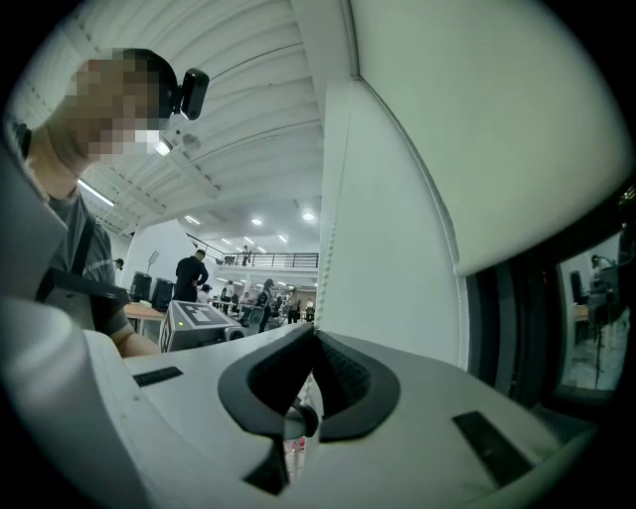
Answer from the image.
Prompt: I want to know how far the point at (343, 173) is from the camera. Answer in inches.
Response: About 11.8 inches from the camera.

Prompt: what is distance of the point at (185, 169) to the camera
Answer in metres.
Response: About 1.425 metres from the camera.

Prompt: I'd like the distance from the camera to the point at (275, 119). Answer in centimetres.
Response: Depth: 105.2 centimetres.

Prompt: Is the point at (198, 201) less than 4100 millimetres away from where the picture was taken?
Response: yes

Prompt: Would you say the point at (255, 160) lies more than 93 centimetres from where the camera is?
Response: yes

